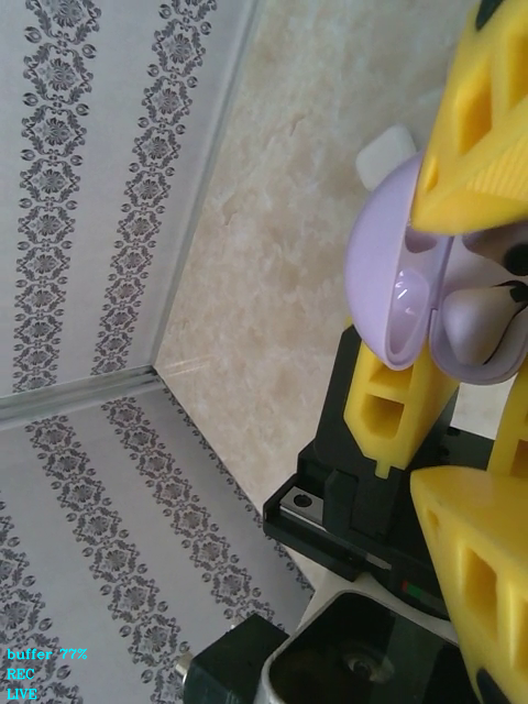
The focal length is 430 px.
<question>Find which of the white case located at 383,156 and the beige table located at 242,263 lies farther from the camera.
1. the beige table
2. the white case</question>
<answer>1. the beige table</answer>
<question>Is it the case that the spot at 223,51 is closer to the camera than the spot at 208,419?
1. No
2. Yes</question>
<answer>2. Yes</answer>
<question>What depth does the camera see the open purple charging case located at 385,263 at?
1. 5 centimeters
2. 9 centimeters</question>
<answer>2. 9 centimeters</answer>
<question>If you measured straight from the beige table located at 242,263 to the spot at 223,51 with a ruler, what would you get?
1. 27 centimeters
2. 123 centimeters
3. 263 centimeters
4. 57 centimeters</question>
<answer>1. 27 centimeters</answer>
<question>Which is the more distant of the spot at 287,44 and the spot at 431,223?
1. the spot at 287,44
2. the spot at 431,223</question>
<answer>1. the spot at 287,44</answer>
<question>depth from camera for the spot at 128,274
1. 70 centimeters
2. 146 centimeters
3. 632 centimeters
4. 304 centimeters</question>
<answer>1. 70 centimeters</answer>
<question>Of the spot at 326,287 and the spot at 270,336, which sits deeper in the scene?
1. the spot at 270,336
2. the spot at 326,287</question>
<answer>1. the spot at 270,336</answer>
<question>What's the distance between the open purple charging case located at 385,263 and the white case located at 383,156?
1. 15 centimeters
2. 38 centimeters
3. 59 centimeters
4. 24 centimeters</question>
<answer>2. 38 centimeters</answer>
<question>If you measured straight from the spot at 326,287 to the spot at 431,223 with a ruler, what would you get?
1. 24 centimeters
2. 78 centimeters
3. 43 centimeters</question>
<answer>3. 43 centimeters</answer>
